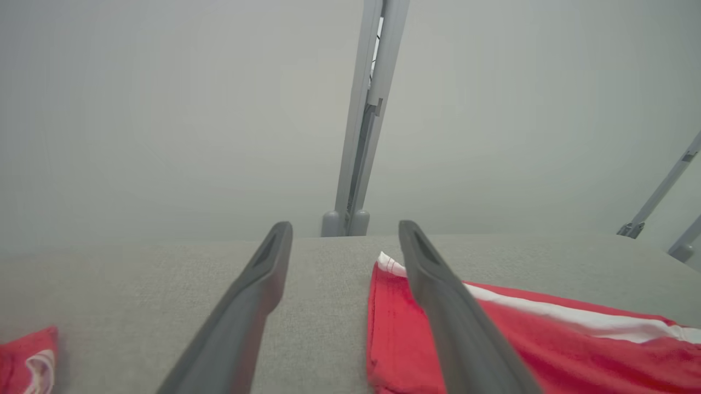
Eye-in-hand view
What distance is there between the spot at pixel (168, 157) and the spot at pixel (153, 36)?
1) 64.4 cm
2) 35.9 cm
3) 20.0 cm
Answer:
3
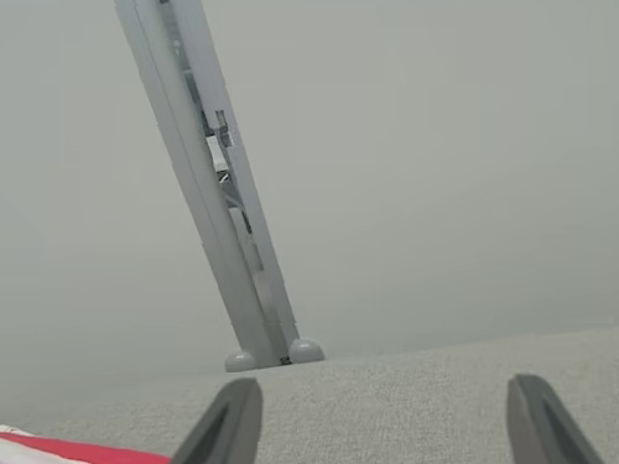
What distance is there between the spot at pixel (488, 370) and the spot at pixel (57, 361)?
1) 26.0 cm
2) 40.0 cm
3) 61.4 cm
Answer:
3
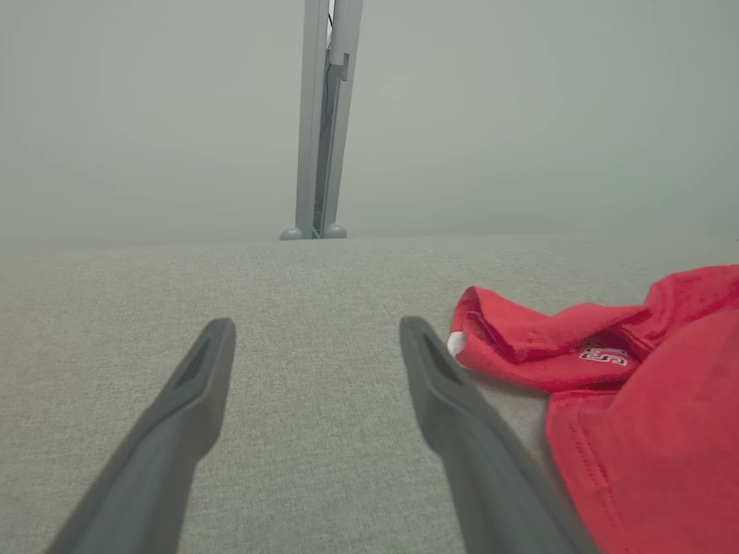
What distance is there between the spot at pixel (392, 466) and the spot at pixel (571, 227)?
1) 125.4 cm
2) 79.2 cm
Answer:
2
